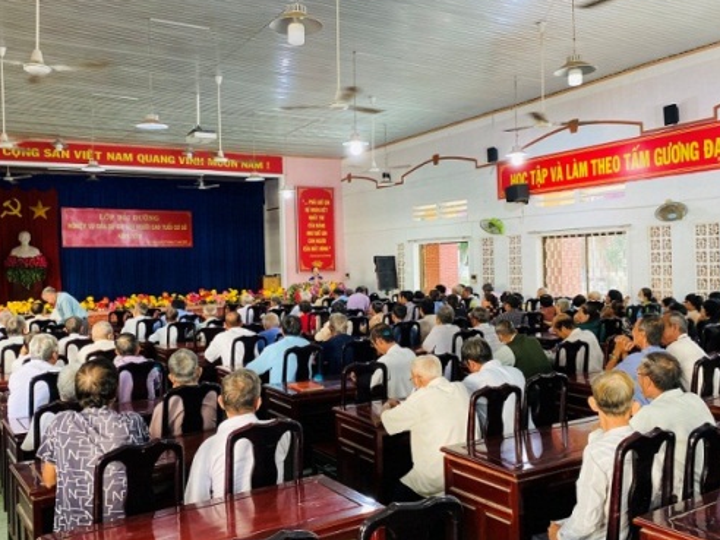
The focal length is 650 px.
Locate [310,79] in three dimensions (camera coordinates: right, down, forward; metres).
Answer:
(-0.70, -2.72, 9.19)

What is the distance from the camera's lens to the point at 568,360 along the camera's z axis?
211 inches

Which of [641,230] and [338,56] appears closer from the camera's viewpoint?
[338,56]

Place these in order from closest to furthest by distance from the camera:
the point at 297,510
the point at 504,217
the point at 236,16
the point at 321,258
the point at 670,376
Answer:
the point at 297,510 → the point at 670,376 → the point at 236,16 → the point at 504,217 → the point at 321,258

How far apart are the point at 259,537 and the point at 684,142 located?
871 centimetres

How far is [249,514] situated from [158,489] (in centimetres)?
106

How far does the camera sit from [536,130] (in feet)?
36.5

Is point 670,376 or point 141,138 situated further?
point 141,138

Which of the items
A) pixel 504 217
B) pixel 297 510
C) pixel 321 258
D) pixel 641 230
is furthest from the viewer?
pixel 321 258

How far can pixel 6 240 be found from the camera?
13.9 meters

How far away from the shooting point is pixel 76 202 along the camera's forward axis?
14647 millimetres

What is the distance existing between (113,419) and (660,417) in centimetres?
225

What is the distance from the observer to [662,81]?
30.1 ft

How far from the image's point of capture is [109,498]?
237cm

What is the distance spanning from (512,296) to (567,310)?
0.64 m

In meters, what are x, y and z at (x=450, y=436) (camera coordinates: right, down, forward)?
(0.45, 0.84, 3.27)

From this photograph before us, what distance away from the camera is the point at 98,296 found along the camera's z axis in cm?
1478

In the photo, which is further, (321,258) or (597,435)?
(321,258)

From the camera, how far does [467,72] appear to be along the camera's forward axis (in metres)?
9.20

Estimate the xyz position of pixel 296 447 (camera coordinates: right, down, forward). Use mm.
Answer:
(-256, 708, 2581)

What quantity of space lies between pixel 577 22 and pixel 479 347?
16.8 feet

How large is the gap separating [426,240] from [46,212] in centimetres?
850

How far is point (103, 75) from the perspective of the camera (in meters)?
8.50
